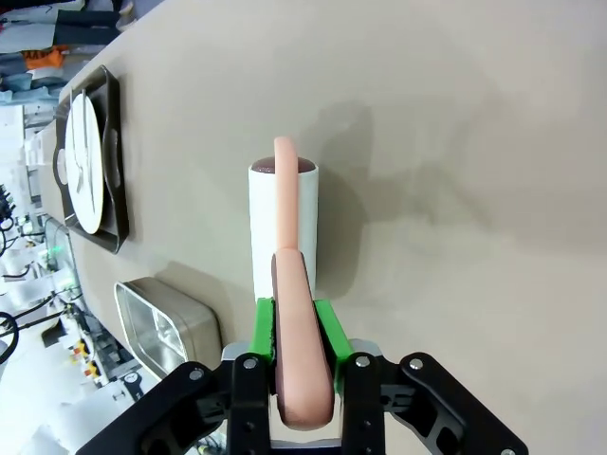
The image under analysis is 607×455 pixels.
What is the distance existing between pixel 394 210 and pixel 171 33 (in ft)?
1.022

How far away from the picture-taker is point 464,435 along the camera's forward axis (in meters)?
0.079

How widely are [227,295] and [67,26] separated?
8.582 feet

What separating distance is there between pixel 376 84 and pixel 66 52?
3137 mm

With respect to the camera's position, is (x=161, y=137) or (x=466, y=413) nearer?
(x=466, y=413)

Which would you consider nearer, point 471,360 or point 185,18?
point 471,360

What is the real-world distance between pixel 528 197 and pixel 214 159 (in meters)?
0.260

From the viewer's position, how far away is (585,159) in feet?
0.438

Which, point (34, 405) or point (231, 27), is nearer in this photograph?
point (231, 27)

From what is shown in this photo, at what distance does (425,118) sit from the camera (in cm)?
18.6

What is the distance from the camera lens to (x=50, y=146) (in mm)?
1382

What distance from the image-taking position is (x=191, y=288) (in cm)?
39.1

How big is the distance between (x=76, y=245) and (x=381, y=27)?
0.852m

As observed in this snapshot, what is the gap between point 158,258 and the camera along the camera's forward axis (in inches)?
16.83

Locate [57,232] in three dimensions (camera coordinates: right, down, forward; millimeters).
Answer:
(-1493, -4, 1705)

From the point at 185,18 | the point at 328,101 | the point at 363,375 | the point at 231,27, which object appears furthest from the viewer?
the point at 185,18

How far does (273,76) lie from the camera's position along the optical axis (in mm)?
247

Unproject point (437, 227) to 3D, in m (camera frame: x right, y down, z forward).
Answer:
(0.080, -0.003, 0.197)

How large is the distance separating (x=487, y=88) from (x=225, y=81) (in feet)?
0.712

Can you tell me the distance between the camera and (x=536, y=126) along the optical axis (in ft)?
0.484

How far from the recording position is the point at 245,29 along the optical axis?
25.4 cm

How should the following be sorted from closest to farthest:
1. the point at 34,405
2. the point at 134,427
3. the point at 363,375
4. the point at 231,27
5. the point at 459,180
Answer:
the point at 134,427 → the point at 363,375 → the point at 459,180 → the point at 231,27 → the point at 34,405

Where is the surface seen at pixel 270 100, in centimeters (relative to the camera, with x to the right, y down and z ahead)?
(-2.6, -10.3, 25.4)
